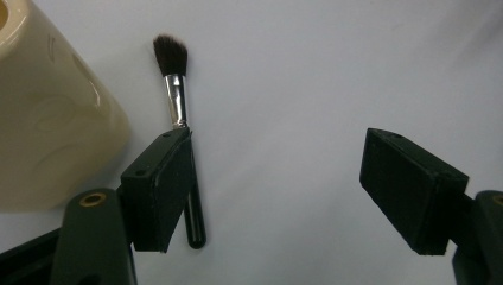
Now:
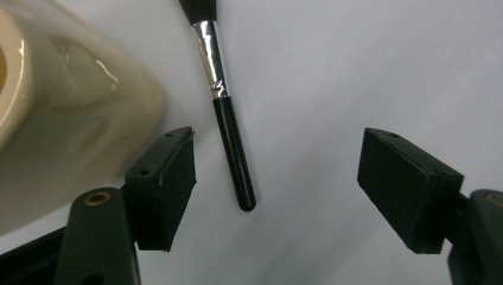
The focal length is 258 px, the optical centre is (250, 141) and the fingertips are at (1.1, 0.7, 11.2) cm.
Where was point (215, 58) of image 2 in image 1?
[181, 102]
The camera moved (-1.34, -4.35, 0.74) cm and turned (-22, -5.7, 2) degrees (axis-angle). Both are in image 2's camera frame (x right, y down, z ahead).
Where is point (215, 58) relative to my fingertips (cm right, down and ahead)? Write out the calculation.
Same point in image 1: (181, 102)
Lens distortion: small
With the camera's turn undone = (181, 102) rotated by (22, 5.7, -2) degrees = (197, -7)
Shift in y = -7 - 58 = -65 px
Pixels from centre = -7 - 141 = -148 px
Depth = (focal length * move down - pixels from centre * move ahead) / shift = (258 * (-4.35) - (-148) * 0.74) / (-65) = (-1122.3 - (-109.52)) / (-65) = -1012.78 / (-65) = 15.6 cm
Right of the camera = (x - centre x) * depth / focal length = (215 - 250) * 15.6 / 258 = -2.1 cm
Down from the camera = (y - centre y) * depth / focal length = (58 - 141) * 15.6 / 258 = -5.0 cm
From the fingertips = (right, down, depth) - fingertips = (-2.1, -5.0, 15.6) - (1.1, 0.7, 11.2) = (-3.2, -5.7, 4.4) cm
Between the fingers? no
